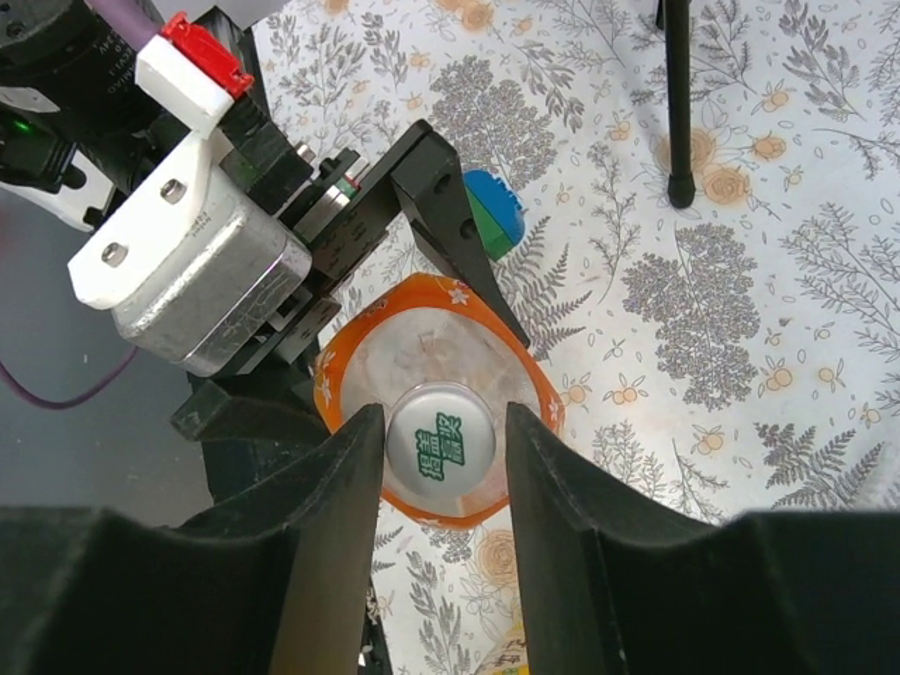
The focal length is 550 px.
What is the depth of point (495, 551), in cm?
39.6
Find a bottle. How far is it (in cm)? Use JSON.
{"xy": [426, 352], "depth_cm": 19.2}
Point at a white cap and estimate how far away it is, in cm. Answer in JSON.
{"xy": [442, 439], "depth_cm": 14.5}
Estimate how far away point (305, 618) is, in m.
0.07
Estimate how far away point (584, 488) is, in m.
0.09
